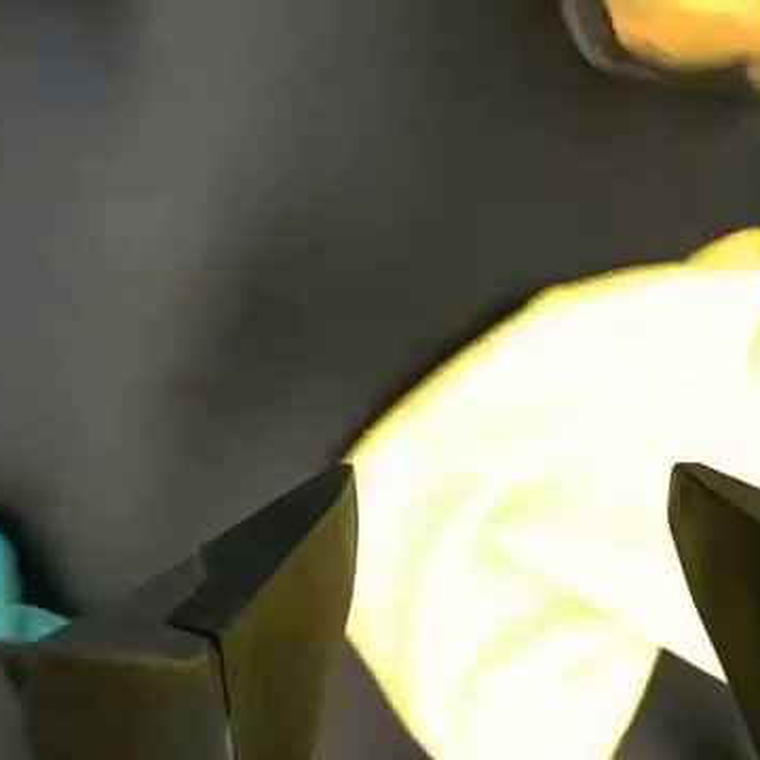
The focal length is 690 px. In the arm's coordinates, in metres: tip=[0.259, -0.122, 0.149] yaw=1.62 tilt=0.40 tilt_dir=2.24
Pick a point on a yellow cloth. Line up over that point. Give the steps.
Yellow cloth: at (699, 359)
Where the gripper would land: (344, 390)
Offset right in the picture ≈ 0.137 m
Offset up in the picture ≈ 0.009 m
Picture right, in the arm's axes = (cos(yaw), sin(yaw)) = (cos(1.62), sin(1.62)) = (-0.049, 0.999)
Picture up, in the arm's axes = (-sin(yaw), cos(yaw)) = (-0.999, -0.049)
Move = offset right · picture right + offset up · picture up = 0.137 · (-0.049, 0.999) + 0.009 · (-0.999, -0.049) = (-0.016, 0.136) m
Target = tip + move = (0.259, -0.122) + (-0.016, 0.136) = (0.243, 0.014) m
Distance to move = √((-0.016)² + 0.136²) = 0.137 m
Lined up already (within 0.02 m)? 0.137 ≥ 0.02, so no
